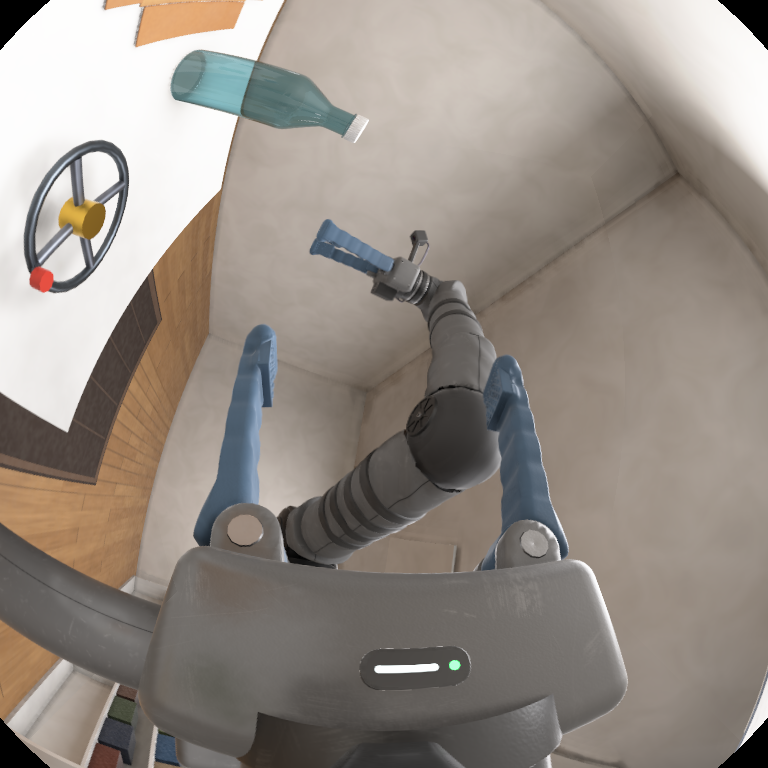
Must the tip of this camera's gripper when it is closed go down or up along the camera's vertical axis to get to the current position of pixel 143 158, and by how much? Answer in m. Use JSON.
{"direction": "up", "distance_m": 0.301}

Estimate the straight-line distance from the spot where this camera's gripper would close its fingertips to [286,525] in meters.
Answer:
0.374

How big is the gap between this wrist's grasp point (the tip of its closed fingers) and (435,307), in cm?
30.4

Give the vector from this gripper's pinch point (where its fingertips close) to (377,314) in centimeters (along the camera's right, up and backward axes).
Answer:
(-7.9, 82.4, -345.4)

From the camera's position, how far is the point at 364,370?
4.902 m

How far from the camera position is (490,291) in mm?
3003

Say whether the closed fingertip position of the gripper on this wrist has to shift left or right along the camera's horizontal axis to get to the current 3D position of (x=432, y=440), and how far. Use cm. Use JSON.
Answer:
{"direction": "right", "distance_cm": 4.0}

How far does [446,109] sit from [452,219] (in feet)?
3.234

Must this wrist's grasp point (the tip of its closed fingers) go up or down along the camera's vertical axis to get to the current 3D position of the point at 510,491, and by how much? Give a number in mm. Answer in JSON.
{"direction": "down", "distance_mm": 53}

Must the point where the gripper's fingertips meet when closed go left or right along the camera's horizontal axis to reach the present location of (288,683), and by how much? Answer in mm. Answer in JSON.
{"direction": "left", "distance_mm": 16}

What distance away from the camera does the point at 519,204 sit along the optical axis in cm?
204.7

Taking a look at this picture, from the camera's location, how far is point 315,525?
1.215ft

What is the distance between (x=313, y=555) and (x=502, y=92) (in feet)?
8.224

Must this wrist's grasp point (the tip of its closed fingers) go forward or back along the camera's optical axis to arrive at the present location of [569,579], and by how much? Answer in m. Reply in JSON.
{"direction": "back", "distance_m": 0.126}

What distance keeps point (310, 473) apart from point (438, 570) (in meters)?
2.761

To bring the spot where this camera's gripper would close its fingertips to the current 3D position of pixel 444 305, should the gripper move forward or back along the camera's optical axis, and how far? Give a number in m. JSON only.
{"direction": "forward", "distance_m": 0.263}

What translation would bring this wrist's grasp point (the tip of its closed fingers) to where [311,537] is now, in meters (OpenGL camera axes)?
(-0.100, -0.224, -0.201)

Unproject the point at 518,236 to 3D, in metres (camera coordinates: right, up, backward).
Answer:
(1.196, 1.311, -2.331)

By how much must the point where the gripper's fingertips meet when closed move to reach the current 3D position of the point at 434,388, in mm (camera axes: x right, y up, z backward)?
(49, -17, -123)

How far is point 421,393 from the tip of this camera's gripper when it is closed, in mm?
3736
